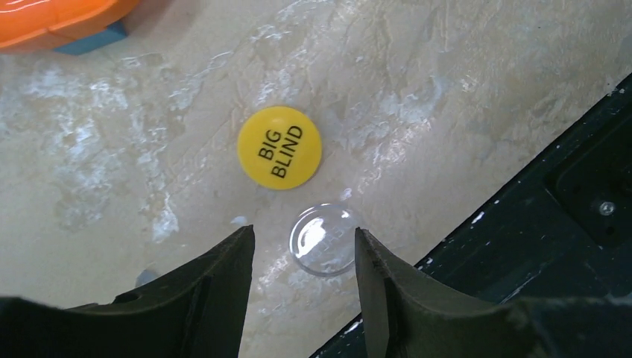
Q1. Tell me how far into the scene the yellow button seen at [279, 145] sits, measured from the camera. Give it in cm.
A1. 19.0

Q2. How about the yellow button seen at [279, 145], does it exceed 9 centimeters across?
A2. no

